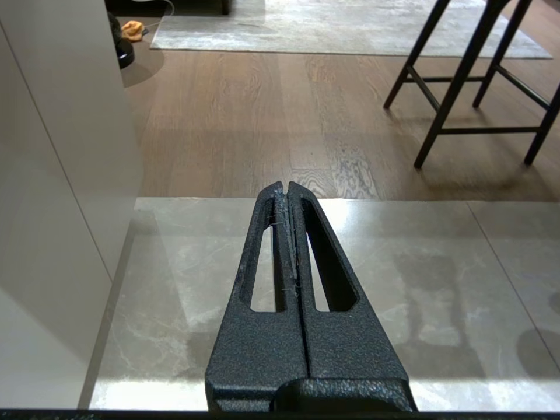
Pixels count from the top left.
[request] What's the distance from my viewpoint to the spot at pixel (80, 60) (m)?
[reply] Approximately 0.624 meters
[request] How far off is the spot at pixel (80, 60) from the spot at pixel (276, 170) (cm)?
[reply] Approximately 76.5 centimeters
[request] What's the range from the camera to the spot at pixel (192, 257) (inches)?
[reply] Approximately 39.7 inches
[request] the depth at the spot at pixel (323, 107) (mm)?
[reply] Approximately 1616 millimeters
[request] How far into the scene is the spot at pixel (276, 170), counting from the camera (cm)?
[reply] Approximately 130.5 centimeters
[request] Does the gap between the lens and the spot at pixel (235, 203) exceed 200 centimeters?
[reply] No
